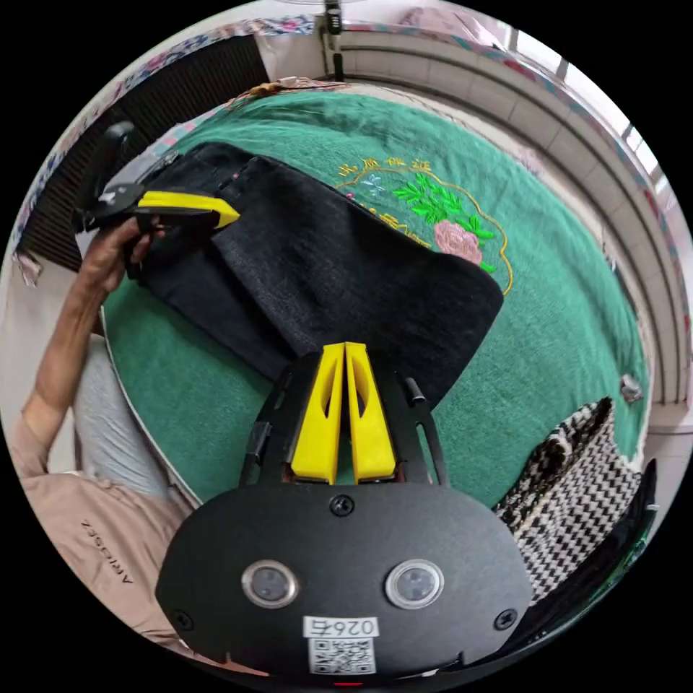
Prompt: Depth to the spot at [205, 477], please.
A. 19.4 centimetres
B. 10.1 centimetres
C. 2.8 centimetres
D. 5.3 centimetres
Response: A

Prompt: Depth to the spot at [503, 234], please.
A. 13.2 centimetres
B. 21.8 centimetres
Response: B

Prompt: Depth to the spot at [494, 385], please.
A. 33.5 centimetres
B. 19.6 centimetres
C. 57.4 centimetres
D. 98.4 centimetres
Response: B

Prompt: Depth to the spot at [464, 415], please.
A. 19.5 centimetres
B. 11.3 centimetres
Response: A

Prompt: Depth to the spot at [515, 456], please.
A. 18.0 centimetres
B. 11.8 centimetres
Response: A

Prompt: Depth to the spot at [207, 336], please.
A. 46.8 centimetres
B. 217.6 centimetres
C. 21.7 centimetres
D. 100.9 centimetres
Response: C

